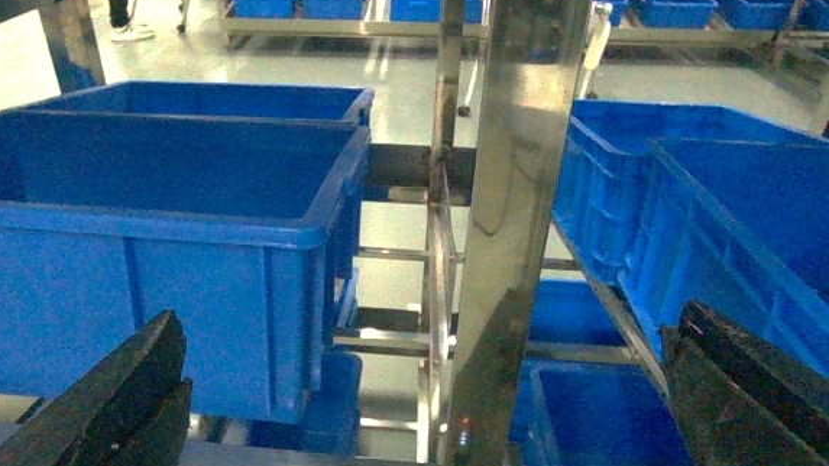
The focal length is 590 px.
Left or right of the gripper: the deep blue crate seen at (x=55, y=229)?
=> My answer: left.
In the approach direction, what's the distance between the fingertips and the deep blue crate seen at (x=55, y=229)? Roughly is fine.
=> The deep blue crate seen at (x=55, y=229) is 26 centimetres ahead.
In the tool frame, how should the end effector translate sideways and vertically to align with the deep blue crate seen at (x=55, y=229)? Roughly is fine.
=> The sideways and vertical offset from the gripper's axis to the deep blue crate seen at (x=55, y=229) is 23 centimetres left and 15 centimetres down.
